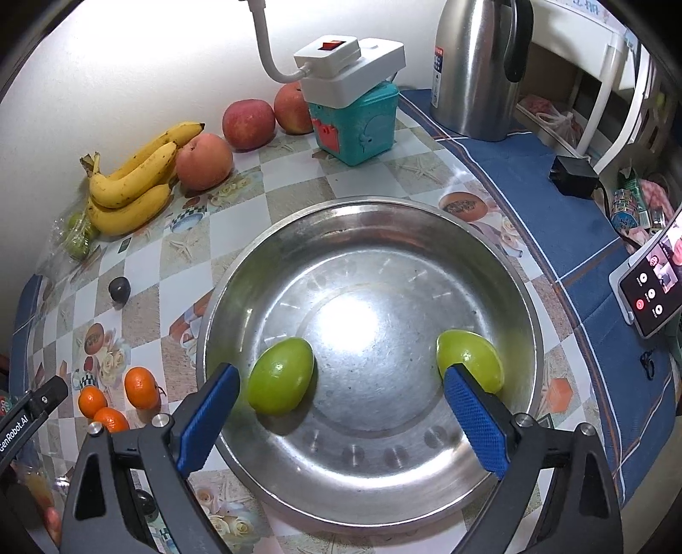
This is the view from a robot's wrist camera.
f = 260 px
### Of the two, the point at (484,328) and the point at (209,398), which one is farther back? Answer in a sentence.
The point at (484,328) lies farther out.

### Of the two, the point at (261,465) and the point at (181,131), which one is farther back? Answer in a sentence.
The point at (181,131) lies farther out.

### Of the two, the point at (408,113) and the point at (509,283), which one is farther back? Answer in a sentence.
The point at (408,113) lies farther out.

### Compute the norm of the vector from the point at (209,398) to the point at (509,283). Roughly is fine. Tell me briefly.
roughly 192 mm

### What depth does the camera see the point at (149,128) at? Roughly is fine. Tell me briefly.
Approximately 270 mm.

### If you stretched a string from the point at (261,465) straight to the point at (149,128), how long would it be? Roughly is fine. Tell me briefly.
About 467 mm, straight-line.

